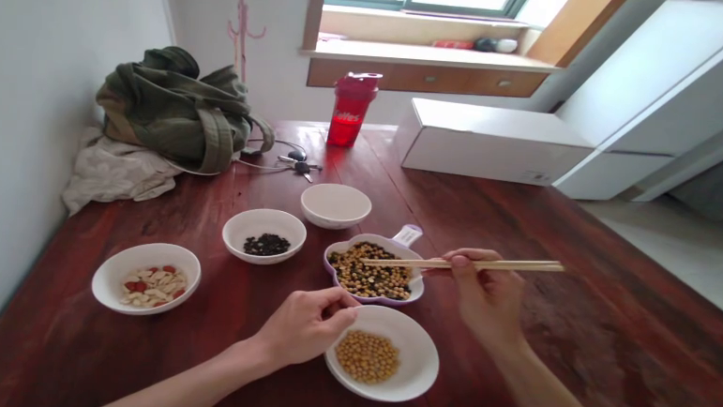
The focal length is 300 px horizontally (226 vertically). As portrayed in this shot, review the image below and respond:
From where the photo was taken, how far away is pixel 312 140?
79.5 cm

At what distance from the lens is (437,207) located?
2.123ft

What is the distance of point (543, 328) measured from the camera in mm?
458

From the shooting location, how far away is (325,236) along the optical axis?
501 millimetres

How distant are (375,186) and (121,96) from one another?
52.9cm

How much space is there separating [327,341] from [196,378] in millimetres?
131

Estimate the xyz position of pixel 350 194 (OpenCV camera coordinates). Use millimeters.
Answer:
(-22, -19, 524)

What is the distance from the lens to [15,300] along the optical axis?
0.874 feet

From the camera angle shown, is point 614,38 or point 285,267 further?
point 614,38

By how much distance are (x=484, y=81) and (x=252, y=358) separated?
8.292 feet

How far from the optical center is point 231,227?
0.402 metres

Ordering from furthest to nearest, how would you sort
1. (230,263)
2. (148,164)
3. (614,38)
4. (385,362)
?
(614,38), (148,164), (230,263), (385,362)

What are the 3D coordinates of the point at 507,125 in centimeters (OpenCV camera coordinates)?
(30.2, -21.9, 77.5)

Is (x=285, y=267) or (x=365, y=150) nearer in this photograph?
(x=285, y=267)

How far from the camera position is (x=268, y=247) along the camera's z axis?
430 mm

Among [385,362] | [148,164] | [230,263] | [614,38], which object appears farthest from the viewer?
[614,38]

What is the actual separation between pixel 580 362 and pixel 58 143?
85.7 cm

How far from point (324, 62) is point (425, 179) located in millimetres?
1430

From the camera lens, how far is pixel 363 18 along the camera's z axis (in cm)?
211.3

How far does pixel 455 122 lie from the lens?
73.3cm

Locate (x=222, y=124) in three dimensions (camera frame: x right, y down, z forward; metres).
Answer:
(-0.257, -0.195, 0.529)

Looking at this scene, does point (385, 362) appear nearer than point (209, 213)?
Yes

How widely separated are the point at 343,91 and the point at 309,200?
0.377 metres
